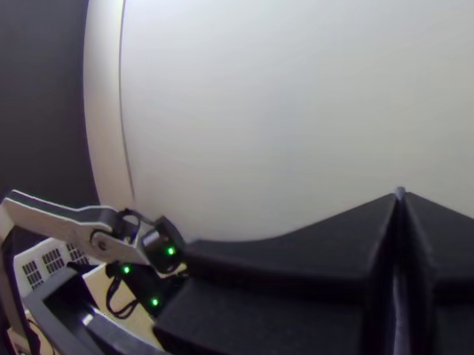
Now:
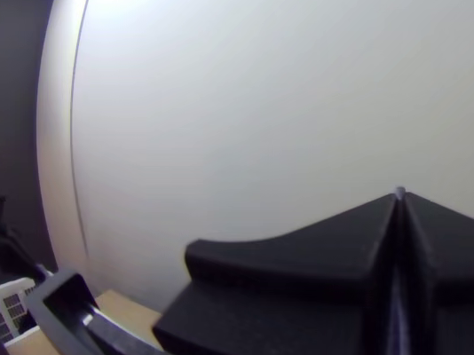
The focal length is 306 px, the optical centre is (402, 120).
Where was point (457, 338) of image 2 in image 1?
on the gripper
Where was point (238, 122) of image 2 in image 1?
[298, 63]
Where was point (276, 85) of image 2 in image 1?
[340, 26]
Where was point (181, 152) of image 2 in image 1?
[237, 95]
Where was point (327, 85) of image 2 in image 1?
[395, 27]
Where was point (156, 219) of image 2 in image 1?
[208, 164]
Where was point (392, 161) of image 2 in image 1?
[460, 108]
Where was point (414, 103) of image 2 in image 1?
out of view
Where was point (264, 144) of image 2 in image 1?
[325, 86]
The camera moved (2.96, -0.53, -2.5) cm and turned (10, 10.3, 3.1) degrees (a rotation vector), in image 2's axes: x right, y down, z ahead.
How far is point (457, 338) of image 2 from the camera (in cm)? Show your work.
Match in image 1: it moves with the camera, so can't triangulate
Estimated depth ≈ 3.2 cm
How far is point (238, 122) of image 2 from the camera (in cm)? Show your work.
Match in image 1: (298, 63)
Lens distortion: too large to triangulate
Estimated depth ≈ 67.7 cm
